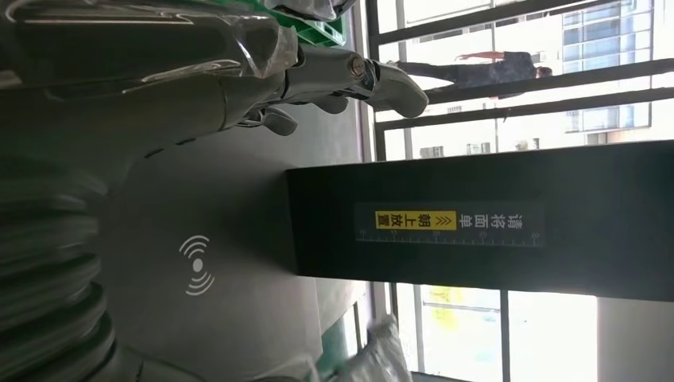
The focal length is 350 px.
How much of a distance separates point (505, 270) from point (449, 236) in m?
0.061

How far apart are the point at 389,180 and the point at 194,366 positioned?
9.92 inches

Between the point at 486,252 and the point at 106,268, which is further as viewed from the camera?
the point at 486,252

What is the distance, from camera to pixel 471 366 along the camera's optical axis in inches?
116.16

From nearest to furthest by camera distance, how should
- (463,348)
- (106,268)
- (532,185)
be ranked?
(106,268), (532,185), (463,348)

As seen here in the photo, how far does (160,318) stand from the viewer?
258 mm

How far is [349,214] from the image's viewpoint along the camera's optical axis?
397 mm

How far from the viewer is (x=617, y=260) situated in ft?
0.961

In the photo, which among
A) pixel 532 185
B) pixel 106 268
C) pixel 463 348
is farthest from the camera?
pixel 463 348

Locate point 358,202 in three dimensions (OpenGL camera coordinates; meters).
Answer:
(0.024, -0.010, -0.391)

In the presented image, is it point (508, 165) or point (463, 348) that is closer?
point (508, 165)

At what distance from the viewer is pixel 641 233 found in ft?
0.933

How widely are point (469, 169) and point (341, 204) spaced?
0.145m

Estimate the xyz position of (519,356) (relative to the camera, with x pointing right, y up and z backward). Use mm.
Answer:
(1458, -1296, -2725)

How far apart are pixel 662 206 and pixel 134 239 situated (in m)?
0.409

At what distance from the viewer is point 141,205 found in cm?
24.6

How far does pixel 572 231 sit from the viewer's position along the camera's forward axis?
0.997ft

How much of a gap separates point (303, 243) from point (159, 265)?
0.650 feet

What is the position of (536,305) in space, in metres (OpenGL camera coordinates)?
(1.559, -0.867, -2.661)

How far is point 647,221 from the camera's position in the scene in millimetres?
283

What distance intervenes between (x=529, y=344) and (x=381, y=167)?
2.999 m

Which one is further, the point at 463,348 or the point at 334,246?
the point at 463,348

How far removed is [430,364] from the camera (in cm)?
312.7
